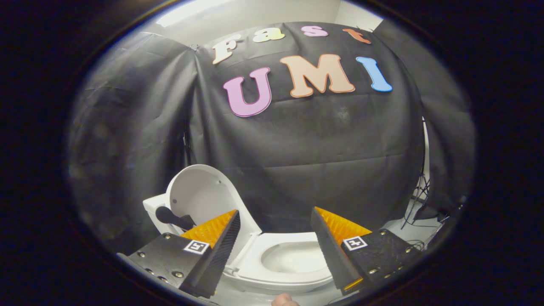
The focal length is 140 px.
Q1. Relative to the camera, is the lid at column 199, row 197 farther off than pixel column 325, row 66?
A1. no

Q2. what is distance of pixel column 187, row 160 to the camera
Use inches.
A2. Close to 29.8 in.

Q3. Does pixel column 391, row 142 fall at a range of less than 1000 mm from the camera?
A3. yes

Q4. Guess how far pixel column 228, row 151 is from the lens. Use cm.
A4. I'd say 83.3 cm.

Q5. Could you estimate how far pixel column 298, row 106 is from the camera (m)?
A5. About 0.683 m.

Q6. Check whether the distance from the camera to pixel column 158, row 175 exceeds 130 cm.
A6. no

